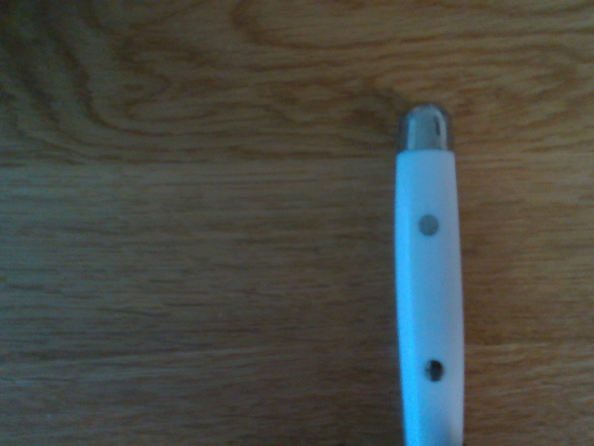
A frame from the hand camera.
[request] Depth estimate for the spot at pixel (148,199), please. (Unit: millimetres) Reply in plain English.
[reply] Somewhere near 156 mm.
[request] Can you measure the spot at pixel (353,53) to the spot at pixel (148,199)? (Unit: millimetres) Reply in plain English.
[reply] About 70 mm, straight-line.
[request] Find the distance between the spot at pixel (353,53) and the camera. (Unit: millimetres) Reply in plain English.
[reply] I'd say 159 mm.
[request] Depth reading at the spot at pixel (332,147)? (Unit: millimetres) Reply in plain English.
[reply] 156 mm from the camera.
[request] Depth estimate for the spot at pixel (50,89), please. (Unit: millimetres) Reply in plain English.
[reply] I'd say 161 mm.
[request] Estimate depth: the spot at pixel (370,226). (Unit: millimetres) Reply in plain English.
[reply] I'd estimate 153 mm.
